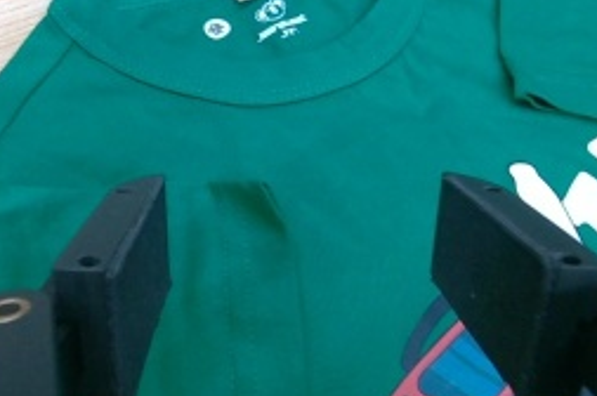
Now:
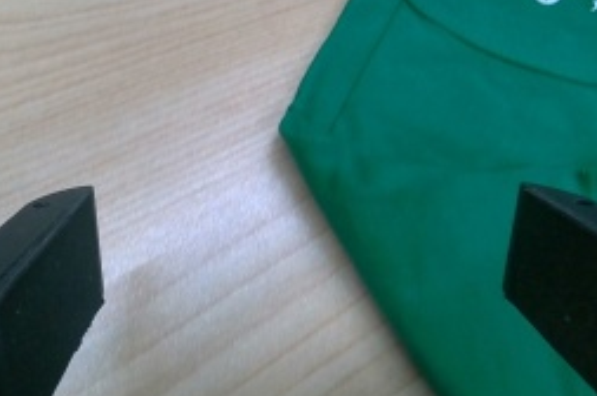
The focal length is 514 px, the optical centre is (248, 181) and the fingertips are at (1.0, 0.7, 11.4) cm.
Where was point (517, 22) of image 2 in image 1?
[183, 56]
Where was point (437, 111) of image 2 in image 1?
[88, 138]
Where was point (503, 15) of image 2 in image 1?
[170, 50]
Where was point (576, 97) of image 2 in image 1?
[228, 118]
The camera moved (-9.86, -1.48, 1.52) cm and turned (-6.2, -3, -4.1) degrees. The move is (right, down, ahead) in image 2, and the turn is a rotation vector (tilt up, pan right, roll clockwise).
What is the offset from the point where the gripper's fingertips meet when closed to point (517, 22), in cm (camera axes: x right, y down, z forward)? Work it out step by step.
Match in image 1: (183, 56)
Lens distortion: small
Corrected for the turn = (183, 56) rotated by (6.2, 3, 4.1) degrees = (220, -7)
Parallax in x = 220 - 517 = -297 px
Pixels from centre = 220 - 248 = -28 px
Depth = (focal length * move right - pixels from centre * move ahead) / parallax = (514 * (-9.86) - (-28) * 1.52) / (-297) = (-5068.04 - (-42.56)) / (-297) = -5025.48 / (-297) = 16.9 cm
Right of the camera = (x - centre x) * depth / focal length = (517 - 248) * 16.9 / 514 = 8.8 cm
Down from the camera = (y - centre y) * depth / focal length = (22 - 181) * 16.9 / 514 = -5.2 cm
From the fingertips = (right, down, depth) - fingertips = (8.8, -5.2, 16.9) - (1.0, 0.7, 11.4) = (7.8, -5.9, 5.5) cm
Between the fingers? no
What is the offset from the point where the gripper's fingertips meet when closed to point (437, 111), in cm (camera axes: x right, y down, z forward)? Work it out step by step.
Match in image 1: (88, 138)
Lens distortion: small
Corrected for the turn = (88, 138) rotated by (6.2, 3, 4.1) degrees = (120, 72)
Parallax in x = 120 - 437 = -317 px
Pixels from centre = 120 - 248 = -128 px
Depth = (focal length * move right - pixels from centre * move ahead) / parallax = (514 * (-9.86) - (-128) * 1.52) / (-317) = (-5068.04 - (-194.56)) / (-317) = -4873.48 / (-317) = 15.4 cm
Right of the camera = (x - centre x) * depth / focal length = (437 - 248) * 15.4 / 514 = 5.7 cm
Down from the camera = (y - centre y) * depth / focal length = (111 - 181) * 15.4 / 514 = -2.1 cm
From the fingertips = (right, down, depth) - fingertips = (5.7, -2.1, 15.4) - (1.0, 0.7, 11.4) = (4.7, -2.8, 4.0) cm
Between the fingers? no
